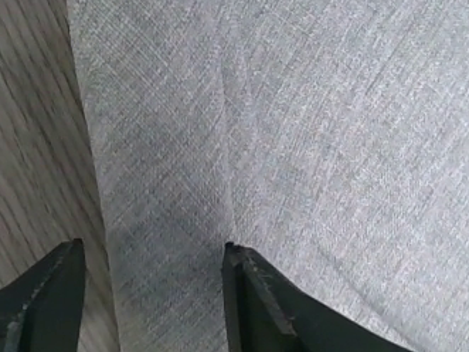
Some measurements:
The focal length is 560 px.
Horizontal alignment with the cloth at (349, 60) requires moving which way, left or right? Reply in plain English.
Relative to my fingers, the cloth at (349, 60) is on my right.
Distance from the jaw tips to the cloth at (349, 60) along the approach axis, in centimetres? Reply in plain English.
Only counting the approach direction, the cloth at (349, 60) is forward of the fingertip plane by 7 cm.
